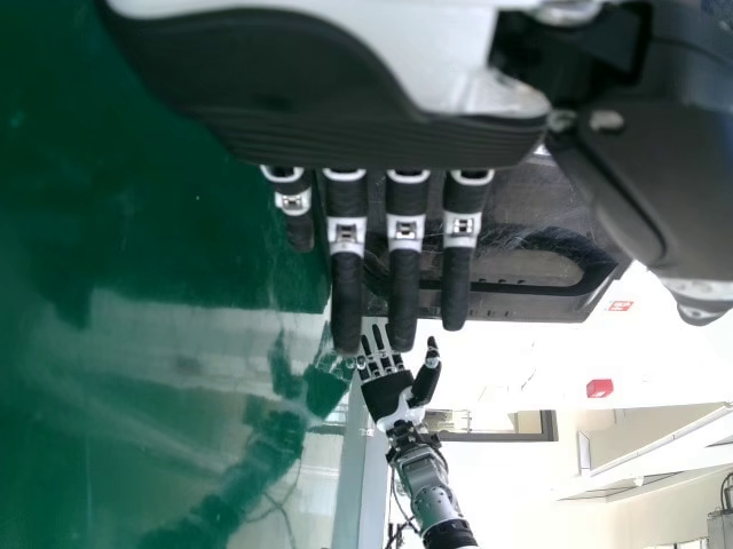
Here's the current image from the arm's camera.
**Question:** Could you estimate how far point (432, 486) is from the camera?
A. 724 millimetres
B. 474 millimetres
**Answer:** B

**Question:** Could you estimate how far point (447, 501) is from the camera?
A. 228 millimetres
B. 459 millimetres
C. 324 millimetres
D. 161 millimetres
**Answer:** B

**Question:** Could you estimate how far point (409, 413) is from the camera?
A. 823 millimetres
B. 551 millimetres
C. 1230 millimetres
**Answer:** B

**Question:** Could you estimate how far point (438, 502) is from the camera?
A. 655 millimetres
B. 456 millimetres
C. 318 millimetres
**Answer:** B

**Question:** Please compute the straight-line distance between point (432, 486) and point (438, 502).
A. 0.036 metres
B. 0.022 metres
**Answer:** B

